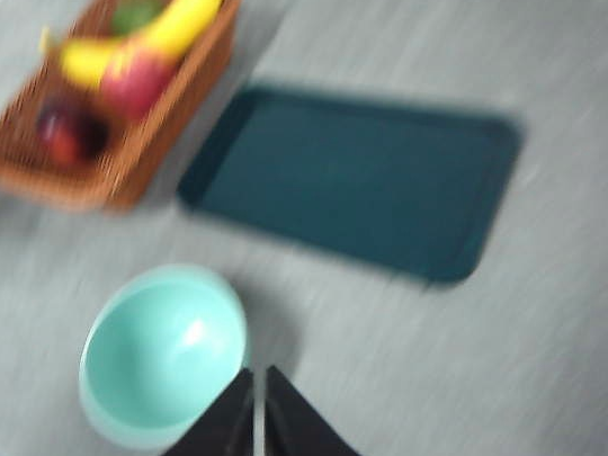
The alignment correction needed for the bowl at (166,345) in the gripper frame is 69 millimeters to the left and 125 millimeters down.
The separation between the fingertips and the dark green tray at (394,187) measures 317 millimeters.
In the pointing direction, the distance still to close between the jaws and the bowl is 230 millimeters.
